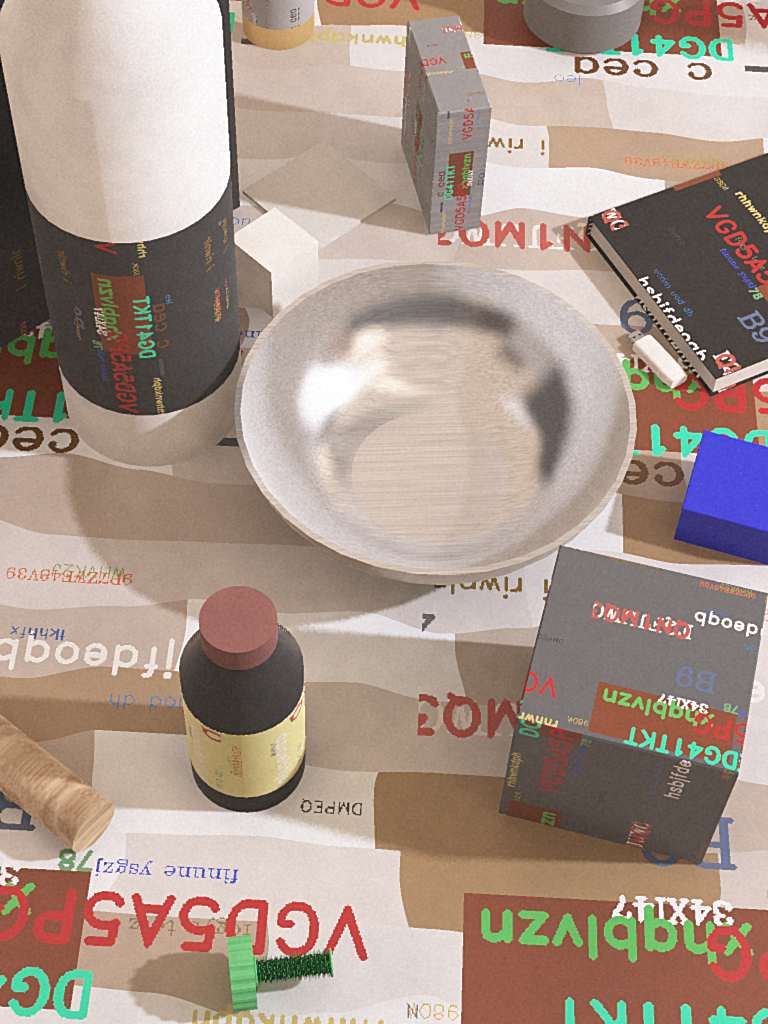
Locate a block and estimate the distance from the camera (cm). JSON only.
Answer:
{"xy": [275, 261], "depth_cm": 89.2}

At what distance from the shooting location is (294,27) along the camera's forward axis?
1026 mm

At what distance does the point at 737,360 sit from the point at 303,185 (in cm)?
25.8

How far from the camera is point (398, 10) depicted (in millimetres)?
1060

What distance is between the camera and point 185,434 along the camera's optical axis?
2.770ft

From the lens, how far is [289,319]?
0.84m

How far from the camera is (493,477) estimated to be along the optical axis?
855 mm

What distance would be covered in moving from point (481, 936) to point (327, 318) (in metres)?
0.31

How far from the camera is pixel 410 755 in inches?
30.37

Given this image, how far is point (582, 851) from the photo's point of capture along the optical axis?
0.75m

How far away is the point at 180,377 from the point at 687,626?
0.26 m

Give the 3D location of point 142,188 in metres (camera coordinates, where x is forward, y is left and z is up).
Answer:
(0.709, 0.097, 0.130)

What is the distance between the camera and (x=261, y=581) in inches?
32.34

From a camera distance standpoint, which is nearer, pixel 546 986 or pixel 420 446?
pixel 546 986

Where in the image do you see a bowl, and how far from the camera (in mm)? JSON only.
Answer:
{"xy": [435, 420], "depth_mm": 874}

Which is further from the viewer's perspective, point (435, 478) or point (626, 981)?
point (435, 478)

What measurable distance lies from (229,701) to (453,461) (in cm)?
22.3

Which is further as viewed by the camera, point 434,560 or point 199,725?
point 434,560

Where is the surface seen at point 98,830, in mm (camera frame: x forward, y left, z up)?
(739, 120, -133)
